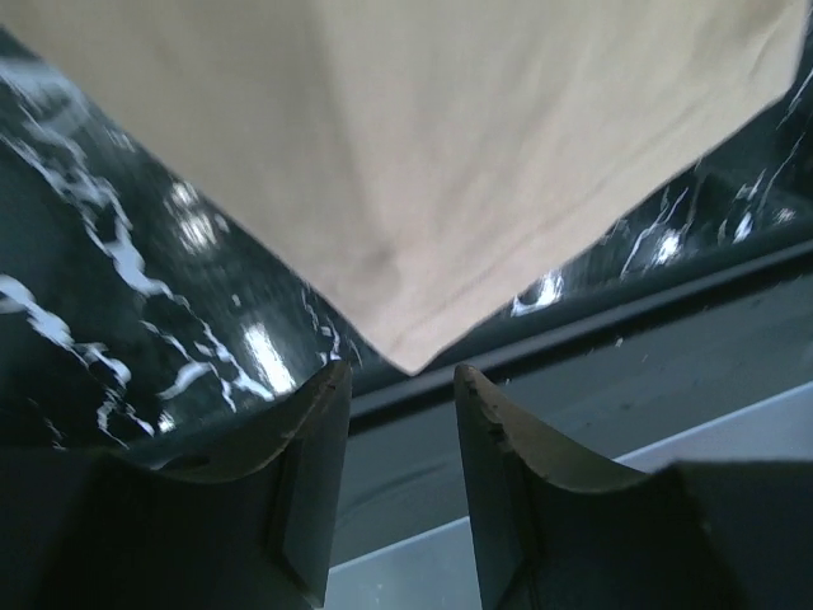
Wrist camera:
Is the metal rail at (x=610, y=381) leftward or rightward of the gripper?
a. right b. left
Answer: a.
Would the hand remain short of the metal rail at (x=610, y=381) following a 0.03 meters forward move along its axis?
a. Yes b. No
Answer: a.
